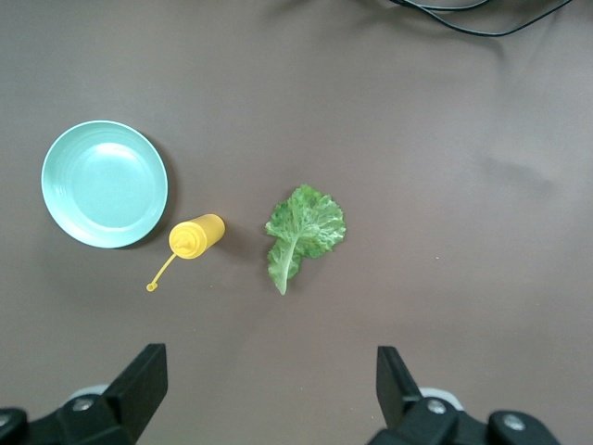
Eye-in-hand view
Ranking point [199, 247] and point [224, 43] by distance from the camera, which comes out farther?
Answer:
Point [224, 43]
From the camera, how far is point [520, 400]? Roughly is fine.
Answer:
0.63 m
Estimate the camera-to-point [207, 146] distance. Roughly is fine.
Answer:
0.58 m
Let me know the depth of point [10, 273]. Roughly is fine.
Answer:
0.60 m
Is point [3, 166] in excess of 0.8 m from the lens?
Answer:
No
